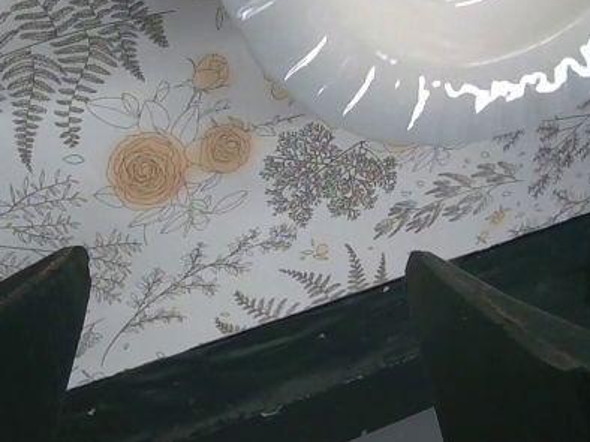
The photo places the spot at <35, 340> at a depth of one hundred eleven millimetres.
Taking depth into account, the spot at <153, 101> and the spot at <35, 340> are one hundred eighty-two millimetres apart.
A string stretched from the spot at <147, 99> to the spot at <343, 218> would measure one hundred thirty-five millimetres.
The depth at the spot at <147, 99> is two hundred seventy-two millimetres.
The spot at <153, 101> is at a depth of two hundred seventy-four millimetres.
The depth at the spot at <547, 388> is eighty-four millimetres.
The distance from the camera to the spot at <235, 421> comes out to three hundred seventy-nine millimetres.
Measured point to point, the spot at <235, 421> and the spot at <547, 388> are three hundred twenty-one millimetres apart.
